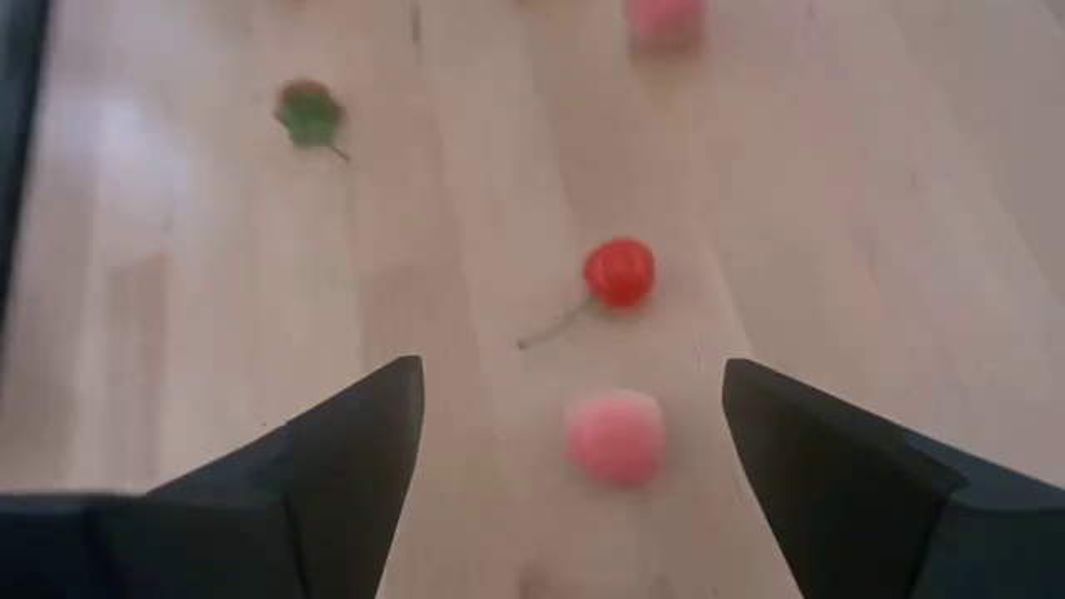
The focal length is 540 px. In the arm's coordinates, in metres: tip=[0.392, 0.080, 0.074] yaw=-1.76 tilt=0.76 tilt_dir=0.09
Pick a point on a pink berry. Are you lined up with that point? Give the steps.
Pink berry: pixel (616, 431)
Spot straight below the gripper: (619, 431)
Offset right in the picture ≈ -0.001 m
Offset up in the picture ≈ 0.000 m
Picture right, in the arm's axes = (cos(yaw), sin(yaw)) = (cos(-1.76), sin(-1.76)) = (-0.188, -0.982)
Picture up, in the arm's axes = (-sin(yaw), cos(yaw)) = (0.982, -0.188)
Move = offset right · picture right + offset up · picture up = -0.001 · (-0.188, -0.982) + 0.000 · (0.982, -0.188) = (0.000, 0.001) m
Target = tip + move = (0.392, 0.080) + (0.000, 0.001) = (0.392, 0.081) m
Distance to move = √(0.000² + 0.001²) = 0.001 m
Lined up (within 0.02 m)? 0.001 < 0.02, so yes
